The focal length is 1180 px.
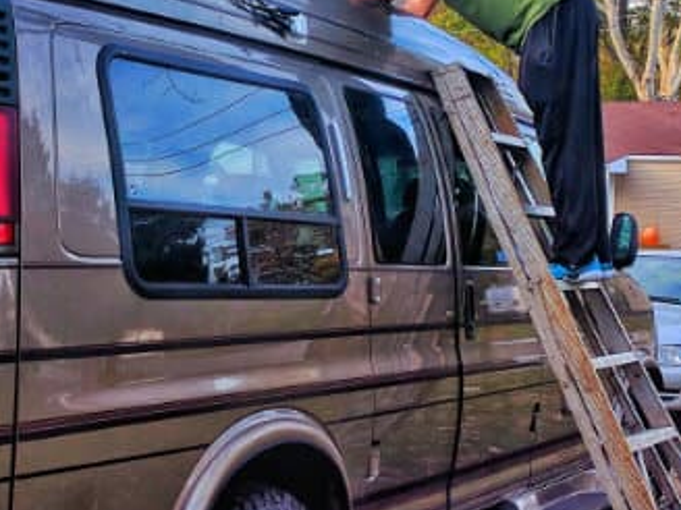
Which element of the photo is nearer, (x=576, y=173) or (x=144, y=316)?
(x=144, y=316)

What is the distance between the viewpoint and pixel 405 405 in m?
4.54

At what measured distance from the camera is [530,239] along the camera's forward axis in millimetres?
4605

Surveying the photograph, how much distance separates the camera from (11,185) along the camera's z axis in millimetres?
2866

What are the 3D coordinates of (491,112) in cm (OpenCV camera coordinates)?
(67, -64, 534)

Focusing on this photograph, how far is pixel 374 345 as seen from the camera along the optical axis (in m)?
4.34

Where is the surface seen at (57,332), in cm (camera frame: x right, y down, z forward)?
(-72, 20, 295)

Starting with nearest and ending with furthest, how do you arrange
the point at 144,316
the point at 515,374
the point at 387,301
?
the point at 144,316 < the point at 387,301 < the point at 515,374

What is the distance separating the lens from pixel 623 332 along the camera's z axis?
5.06 m

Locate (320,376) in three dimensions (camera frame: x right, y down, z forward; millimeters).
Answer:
(-69, 407, 4004)

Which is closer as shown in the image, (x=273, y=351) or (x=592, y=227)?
(x=273, y=351)

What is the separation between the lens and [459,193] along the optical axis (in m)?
5.16

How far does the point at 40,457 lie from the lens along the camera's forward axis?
291 cm

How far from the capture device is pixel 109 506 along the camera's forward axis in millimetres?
3131

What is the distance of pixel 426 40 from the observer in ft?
17.1

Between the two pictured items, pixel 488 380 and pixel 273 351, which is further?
pixel 488 380

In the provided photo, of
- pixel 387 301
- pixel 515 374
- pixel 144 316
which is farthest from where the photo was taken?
pixel 515 374

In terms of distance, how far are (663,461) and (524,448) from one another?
74 centimetres

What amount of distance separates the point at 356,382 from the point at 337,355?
15 centimetres

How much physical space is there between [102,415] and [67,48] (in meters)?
0.99

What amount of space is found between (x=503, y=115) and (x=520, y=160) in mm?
235

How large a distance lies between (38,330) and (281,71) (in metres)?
1.53

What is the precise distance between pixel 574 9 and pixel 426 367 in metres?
1.57
